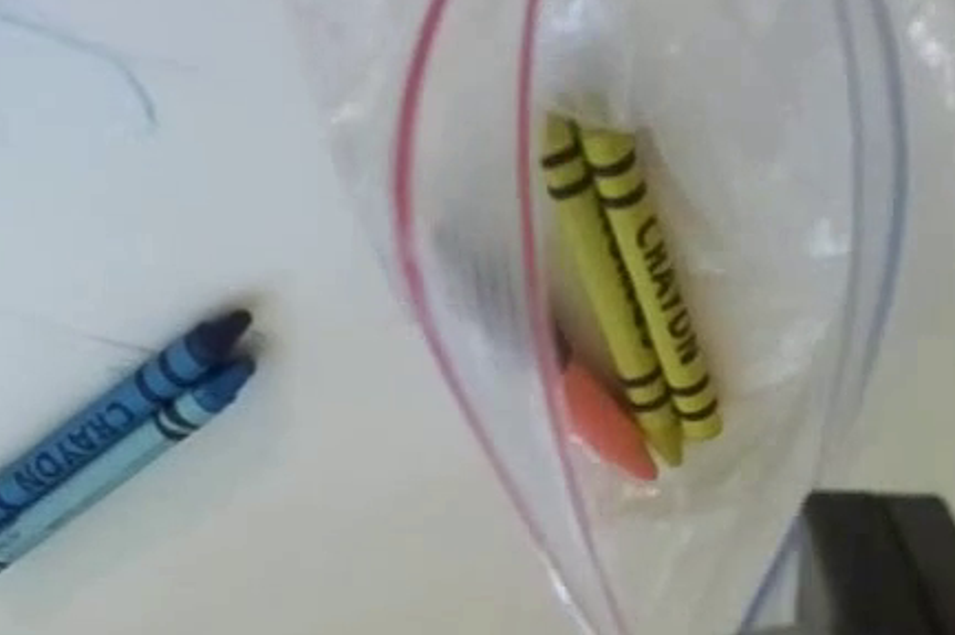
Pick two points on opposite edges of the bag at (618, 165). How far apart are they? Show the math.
Physical size ≈ 9.6 cm
Edge pixels: (393, 287), (888, 20)
Size in the image = √((888 - 393)² + (287 - 20)²) = 562 px
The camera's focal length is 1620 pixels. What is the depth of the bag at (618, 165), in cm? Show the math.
Depth = focal length · physical size / size in the image = 1620 · 9.6 / 562 = 27.7 cm
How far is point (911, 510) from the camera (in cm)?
16.3
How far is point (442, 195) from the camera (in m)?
0.273
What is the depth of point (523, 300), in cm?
29.0
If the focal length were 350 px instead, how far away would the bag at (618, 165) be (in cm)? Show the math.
Depth = focal length · physical size / size in the image = 350 · 9.6 / 562 = 6.0 cm
